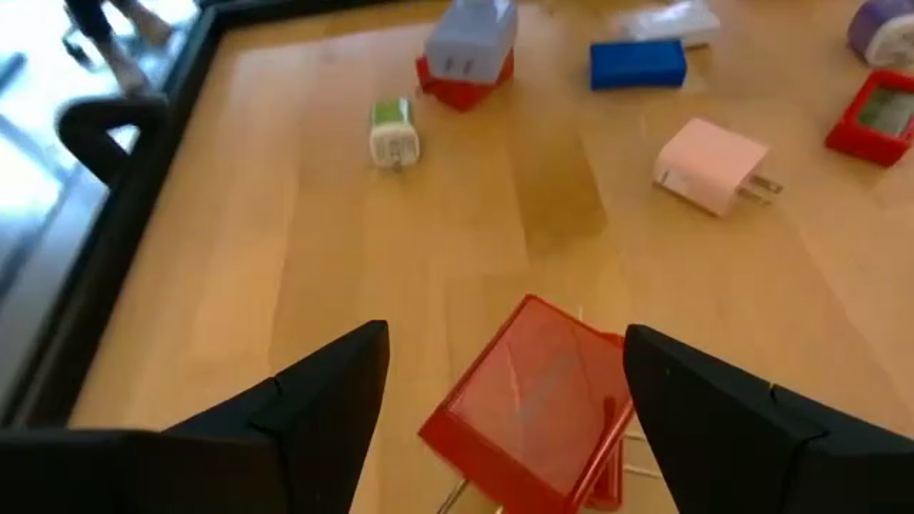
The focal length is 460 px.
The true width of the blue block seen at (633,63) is 3.2 centimeters.
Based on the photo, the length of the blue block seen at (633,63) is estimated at 6.1 centimeters.
